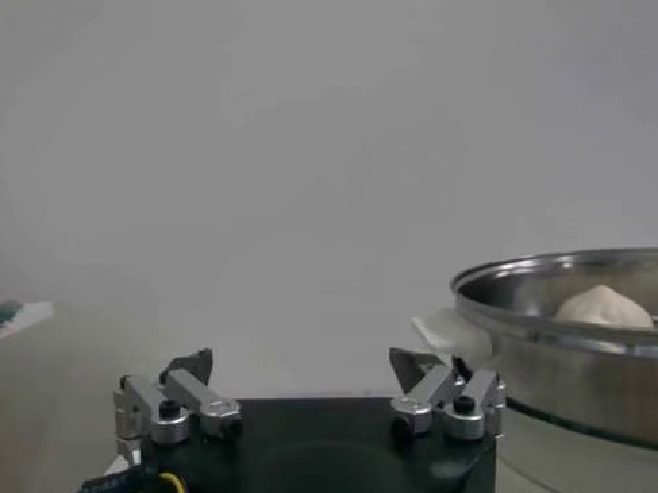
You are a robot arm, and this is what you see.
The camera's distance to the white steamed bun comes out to 40.3 centimeters.
